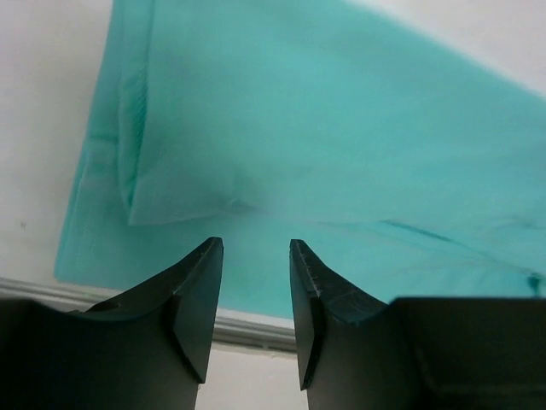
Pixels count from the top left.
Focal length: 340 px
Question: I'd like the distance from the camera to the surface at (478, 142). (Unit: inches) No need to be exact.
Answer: Approximately 8 in.

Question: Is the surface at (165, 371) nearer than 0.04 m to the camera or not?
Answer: No.

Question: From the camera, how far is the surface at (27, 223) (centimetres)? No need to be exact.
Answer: Approximately 18 cm.

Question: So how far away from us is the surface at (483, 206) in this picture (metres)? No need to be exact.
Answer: Approximately 0.24 m.

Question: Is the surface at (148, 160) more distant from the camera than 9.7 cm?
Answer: Yes.

